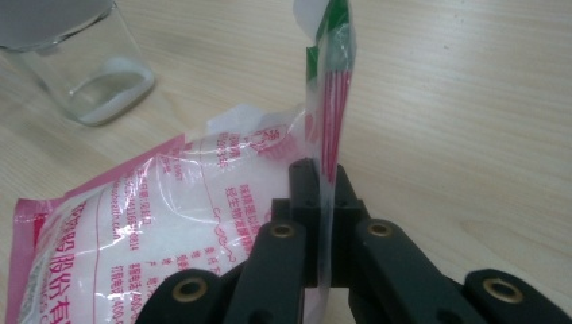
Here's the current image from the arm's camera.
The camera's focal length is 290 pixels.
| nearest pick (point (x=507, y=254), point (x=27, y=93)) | point (x=507, y=254) |
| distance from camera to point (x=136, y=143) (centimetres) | 20.8 |
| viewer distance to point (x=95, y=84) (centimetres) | 20.7 |
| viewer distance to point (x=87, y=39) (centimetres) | 19.0 |
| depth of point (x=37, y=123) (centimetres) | 23.8 |
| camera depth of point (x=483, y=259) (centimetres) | 13.3 |
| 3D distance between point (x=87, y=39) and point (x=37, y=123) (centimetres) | 10.1 |
